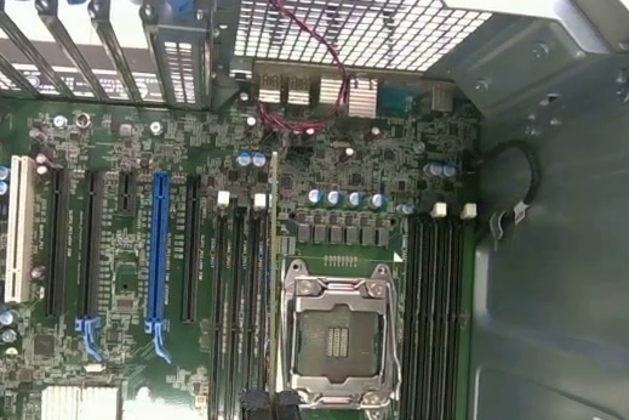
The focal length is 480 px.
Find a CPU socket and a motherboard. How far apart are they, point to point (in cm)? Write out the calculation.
CPU socket: at (337, 340), depth ≈ 30.7 cm
Motherboard: at (170, 261), depth ≈ 30.0 cm
Difference across the image ≈ 11.8 cm
Depth difference = 30.7 - 30.0 = 0.7 cm
Total distance = √(difference across the image² + depth difference²) = √(11.8² + 0.7²) = 11.8 cm
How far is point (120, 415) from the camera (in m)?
0.296
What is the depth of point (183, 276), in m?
0.299
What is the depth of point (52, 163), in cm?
29.1
